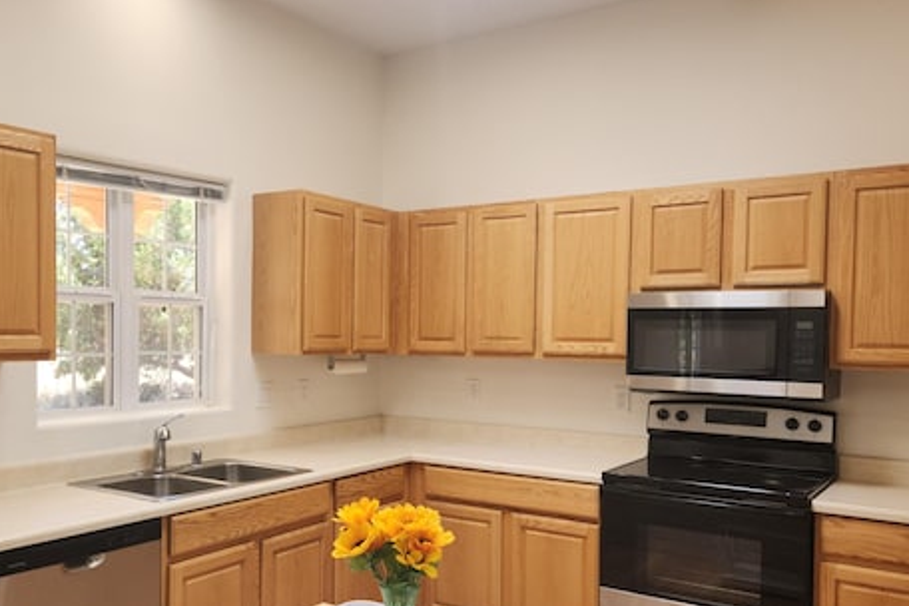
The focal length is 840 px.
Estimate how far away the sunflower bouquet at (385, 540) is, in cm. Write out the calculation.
Edges: (333, 540), (455, 540)
Actual size ≈ 24.9 cm
Apparent size = 455 - 333 = 122 px
Depth = focal length * actual size / apparent size = 840 * 24.9 / 122 = 171.4 cm
